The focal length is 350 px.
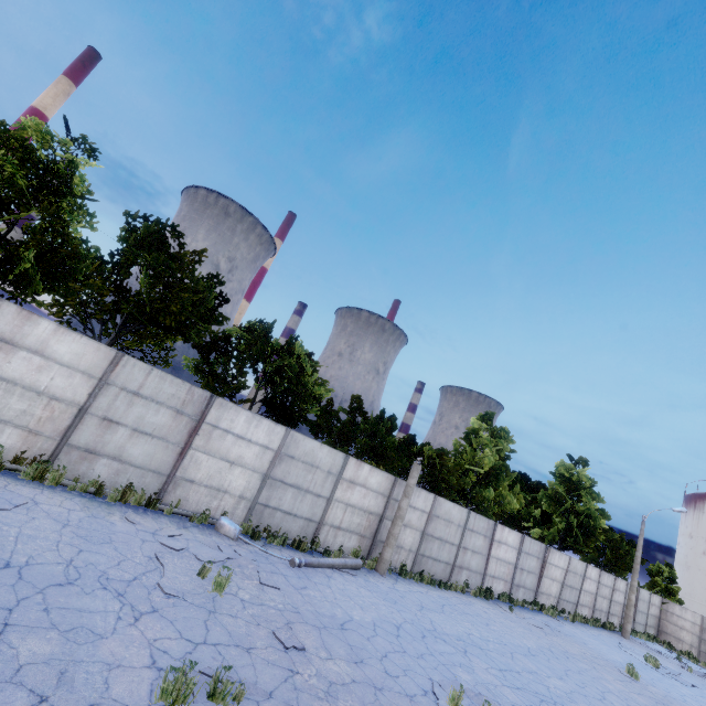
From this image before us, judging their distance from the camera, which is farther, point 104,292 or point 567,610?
point 567,610

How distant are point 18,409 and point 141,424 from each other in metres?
2.87

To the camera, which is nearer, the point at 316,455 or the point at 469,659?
the point at 469,659

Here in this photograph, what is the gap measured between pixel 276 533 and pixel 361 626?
5.20 metres

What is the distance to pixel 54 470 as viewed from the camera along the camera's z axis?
31.5ft

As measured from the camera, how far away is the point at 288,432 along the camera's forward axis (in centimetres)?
1334

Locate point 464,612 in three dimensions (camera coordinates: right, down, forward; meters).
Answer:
(4.49, 10.42, 14.16)

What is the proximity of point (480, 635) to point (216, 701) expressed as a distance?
10979 mm

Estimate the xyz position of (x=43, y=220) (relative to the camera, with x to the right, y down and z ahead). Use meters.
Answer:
(-10.57, -4.54, 12.05)

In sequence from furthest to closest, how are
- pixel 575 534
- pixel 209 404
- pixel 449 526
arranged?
1. pixel 575 534
2. pixel 449 526
3. pixel 209 404

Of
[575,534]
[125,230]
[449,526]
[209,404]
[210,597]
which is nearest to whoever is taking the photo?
[210,597]

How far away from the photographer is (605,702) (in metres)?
11.1

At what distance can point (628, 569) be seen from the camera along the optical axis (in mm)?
36219

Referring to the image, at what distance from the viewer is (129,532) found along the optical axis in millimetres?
8438

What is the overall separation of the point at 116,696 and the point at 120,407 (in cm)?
795

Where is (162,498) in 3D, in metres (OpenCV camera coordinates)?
(-5.97, 4.55, 11.08)

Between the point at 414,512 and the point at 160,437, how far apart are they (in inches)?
463

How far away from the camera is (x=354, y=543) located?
49.2 feet

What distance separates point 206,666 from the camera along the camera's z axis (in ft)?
17.3

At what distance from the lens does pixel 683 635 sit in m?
32.4

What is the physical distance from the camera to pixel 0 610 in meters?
4.66

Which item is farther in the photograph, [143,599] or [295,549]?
[295,549]

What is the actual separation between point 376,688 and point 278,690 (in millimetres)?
2214
